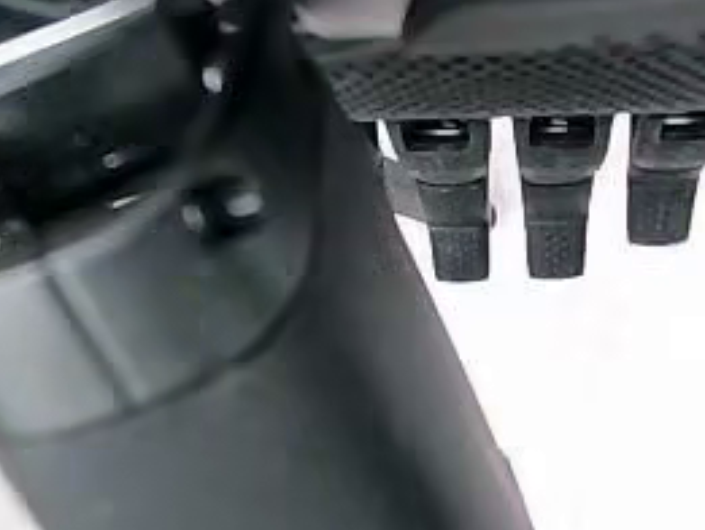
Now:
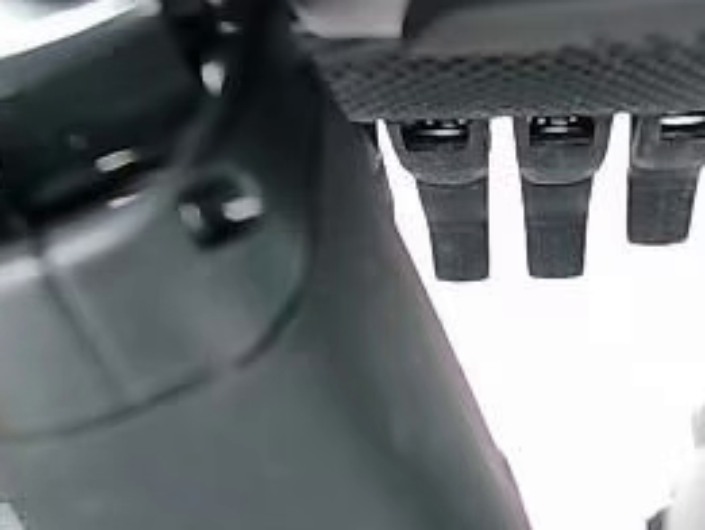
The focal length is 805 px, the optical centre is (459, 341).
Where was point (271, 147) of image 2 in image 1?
on the gripper
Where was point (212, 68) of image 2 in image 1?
on the gripper
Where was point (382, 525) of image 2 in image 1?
moved
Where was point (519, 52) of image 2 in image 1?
on the gripper
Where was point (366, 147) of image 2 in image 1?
on the gripper
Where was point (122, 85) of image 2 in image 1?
on the gripper
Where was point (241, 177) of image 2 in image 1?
on the gripper
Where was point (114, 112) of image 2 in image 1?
on the gripper
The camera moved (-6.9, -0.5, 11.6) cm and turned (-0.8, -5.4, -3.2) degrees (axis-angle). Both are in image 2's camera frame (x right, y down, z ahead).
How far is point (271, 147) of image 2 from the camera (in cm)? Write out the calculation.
In image 1: it moves with the camera, so can't triangulate
Estimated depth ~ 6.4 cm
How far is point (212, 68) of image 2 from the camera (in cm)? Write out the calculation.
In image 1: it moves with the camera, so can't triangulate
Estimated depth ~ 6.2 cm
